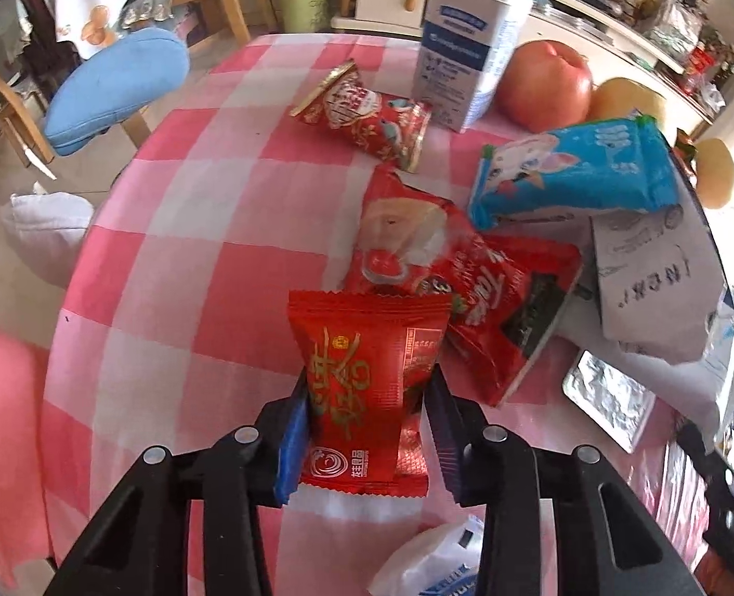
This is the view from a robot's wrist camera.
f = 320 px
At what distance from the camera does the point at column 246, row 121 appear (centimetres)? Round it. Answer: 18 centimetres
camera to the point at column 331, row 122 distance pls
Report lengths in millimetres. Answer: 159 millimetres
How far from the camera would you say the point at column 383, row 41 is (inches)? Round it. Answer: 9 inches
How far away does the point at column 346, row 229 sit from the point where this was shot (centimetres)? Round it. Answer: 15 centimetres
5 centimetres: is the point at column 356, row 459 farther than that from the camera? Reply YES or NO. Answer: YES
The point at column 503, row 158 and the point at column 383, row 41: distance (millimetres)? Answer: 196 millimetres
